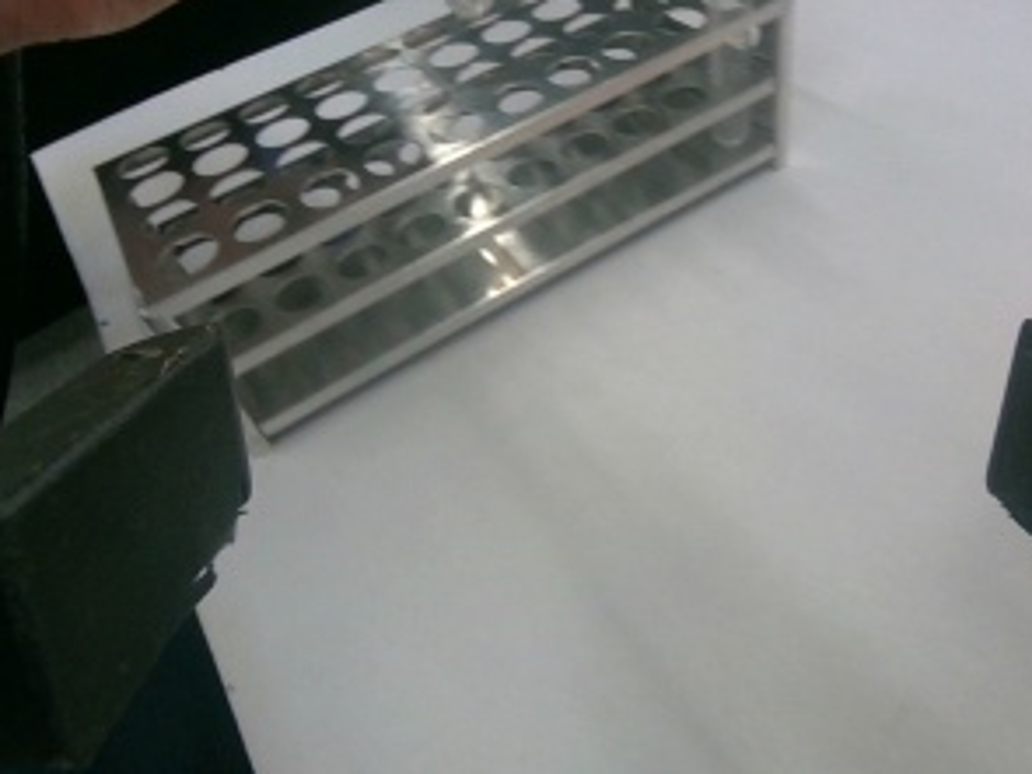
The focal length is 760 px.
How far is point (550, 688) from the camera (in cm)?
19.6
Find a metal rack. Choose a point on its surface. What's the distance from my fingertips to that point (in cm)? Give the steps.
Where the fingertips would meet: at (622, 397), depth ≈ 11.2 cm
Metal rack: at (369, 204), depth ≈ 23.4 cm
Ahead = object depth − fingertip depth = 23.4 − 11.2 = 12.2 cm
Right of the fingertips ≈ -6.8 cm
Down from the fingertips ≈ -5.2 cm
Straight-line distance = √(ahead² + right² + down²) = √(12.2² + (-6.8)² + (-5.2)²) = 14.9 cm
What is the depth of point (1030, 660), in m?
0.18
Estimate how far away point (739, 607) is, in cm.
20.1
